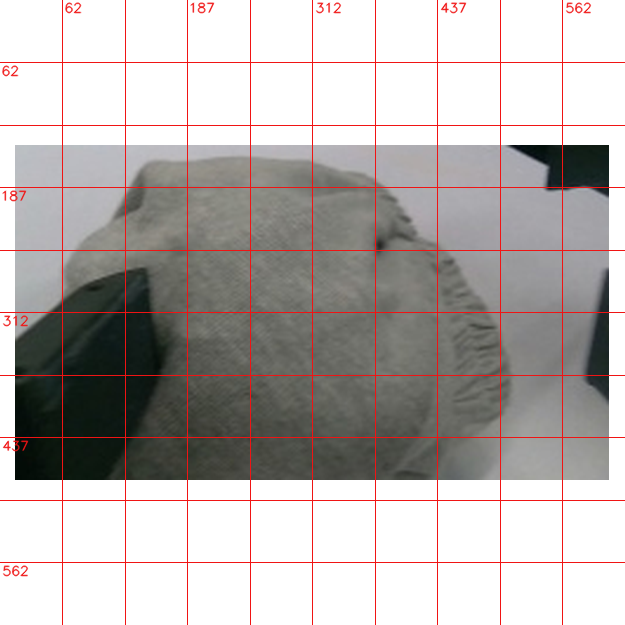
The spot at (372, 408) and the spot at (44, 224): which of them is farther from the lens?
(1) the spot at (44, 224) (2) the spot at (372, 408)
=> (1)
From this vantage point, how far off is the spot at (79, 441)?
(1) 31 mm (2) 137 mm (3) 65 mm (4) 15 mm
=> (3)
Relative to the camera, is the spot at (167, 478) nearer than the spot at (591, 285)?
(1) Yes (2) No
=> (1)
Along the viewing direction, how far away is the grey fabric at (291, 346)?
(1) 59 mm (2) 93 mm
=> (2)
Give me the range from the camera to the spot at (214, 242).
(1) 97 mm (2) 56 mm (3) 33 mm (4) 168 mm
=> (1)
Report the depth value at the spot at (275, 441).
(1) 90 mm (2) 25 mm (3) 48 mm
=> (1)
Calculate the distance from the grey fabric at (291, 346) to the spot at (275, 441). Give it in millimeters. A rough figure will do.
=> 17 mm
